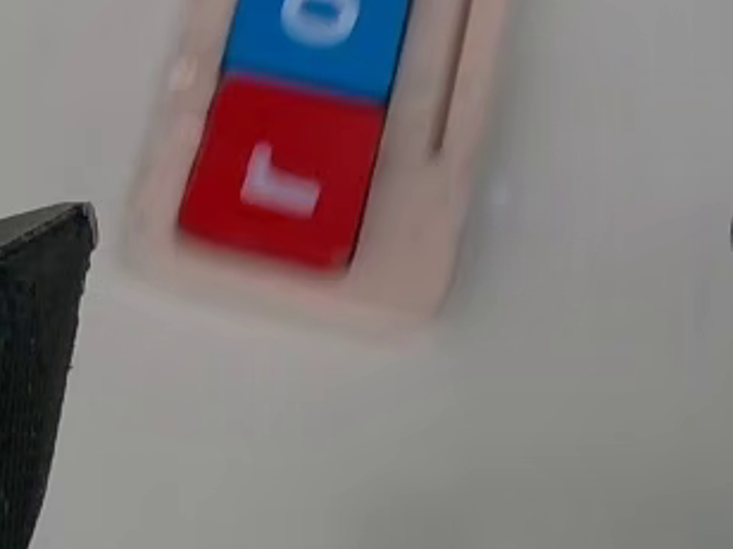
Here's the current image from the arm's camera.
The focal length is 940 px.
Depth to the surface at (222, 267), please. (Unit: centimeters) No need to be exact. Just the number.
17
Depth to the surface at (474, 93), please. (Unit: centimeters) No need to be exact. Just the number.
17
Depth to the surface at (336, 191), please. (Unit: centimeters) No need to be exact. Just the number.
17
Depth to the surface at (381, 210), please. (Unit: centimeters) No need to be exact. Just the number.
17
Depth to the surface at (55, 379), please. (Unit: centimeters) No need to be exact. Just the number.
9
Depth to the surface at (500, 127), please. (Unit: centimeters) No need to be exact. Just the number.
18
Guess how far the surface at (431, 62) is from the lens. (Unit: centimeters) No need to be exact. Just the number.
17
